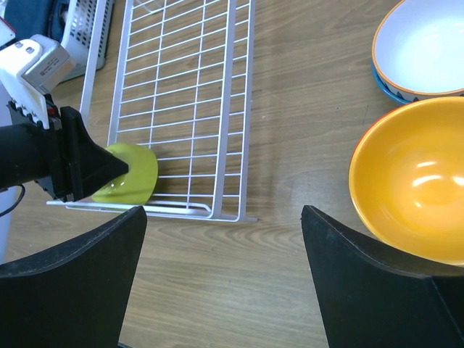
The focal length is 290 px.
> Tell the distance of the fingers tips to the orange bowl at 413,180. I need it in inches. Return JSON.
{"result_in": 6.5}
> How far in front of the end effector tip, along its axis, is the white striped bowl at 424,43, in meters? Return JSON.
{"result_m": 0.186}
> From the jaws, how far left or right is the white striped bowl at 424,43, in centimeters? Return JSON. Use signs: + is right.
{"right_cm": 18.9}
